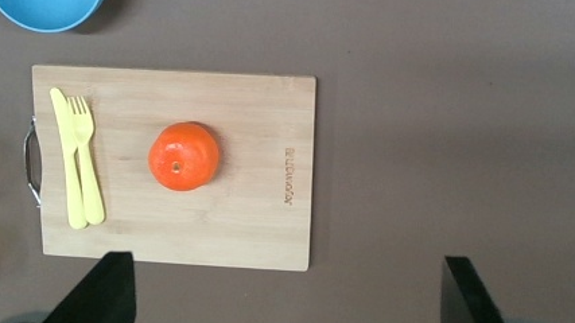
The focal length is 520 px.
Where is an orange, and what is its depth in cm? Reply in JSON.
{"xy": [185, 152], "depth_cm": 55.5}
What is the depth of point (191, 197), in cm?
62.3
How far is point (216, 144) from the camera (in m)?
0.585
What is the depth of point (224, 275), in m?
0.650
